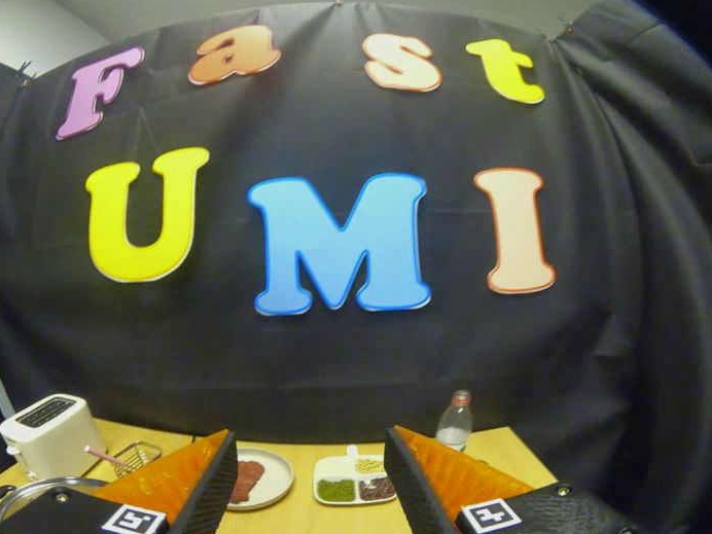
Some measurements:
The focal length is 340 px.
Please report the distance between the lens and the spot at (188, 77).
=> Approximately 608 millimetres
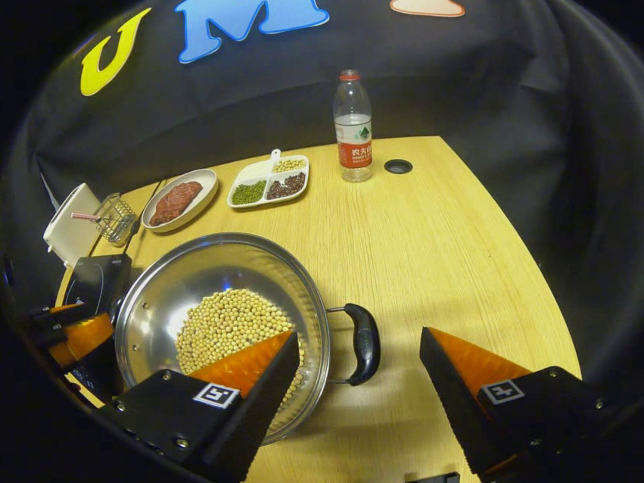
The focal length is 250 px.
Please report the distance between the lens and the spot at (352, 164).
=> Approximately 397 millimetres
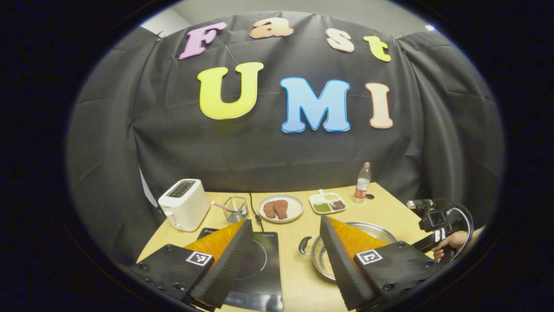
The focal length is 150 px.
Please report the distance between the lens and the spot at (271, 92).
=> Approximately 676 millimetres
